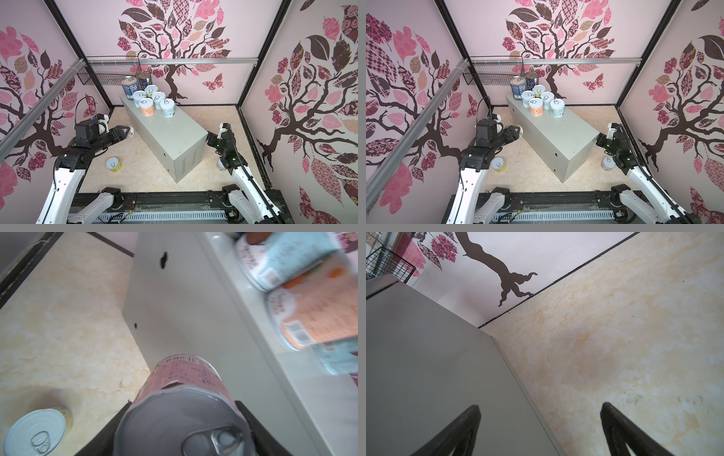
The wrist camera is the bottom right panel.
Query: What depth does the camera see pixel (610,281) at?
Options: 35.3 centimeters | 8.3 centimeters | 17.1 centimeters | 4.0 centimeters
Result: 35.3 centimeters
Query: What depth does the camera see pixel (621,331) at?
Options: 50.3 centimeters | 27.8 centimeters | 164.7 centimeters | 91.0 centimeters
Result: 27.8 centimeters
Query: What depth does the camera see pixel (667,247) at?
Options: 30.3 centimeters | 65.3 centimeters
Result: 30.3 centimeters
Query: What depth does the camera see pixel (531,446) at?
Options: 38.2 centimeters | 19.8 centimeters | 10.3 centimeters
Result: 19.8 centimeters
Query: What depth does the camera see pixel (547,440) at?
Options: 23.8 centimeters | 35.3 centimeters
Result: 23.8 centimeters
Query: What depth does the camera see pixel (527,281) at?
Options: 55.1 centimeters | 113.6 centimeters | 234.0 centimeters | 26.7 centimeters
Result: 55.1 centimeters
